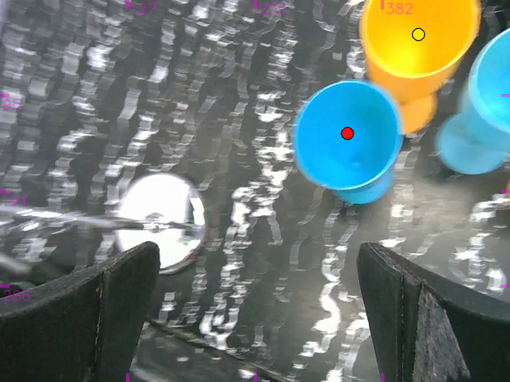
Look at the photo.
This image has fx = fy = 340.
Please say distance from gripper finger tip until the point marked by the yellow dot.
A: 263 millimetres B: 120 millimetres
A
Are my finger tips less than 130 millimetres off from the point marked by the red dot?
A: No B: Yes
A
